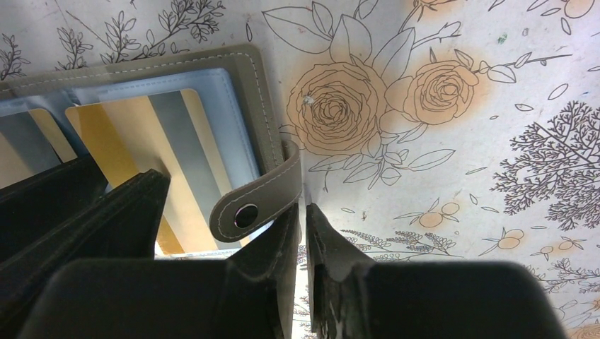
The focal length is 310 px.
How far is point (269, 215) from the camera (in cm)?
11.5
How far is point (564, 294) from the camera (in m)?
0.186
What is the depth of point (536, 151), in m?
0.132
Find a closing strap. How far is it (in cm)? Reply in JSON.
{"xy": [258, 201], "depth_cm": 11.0}
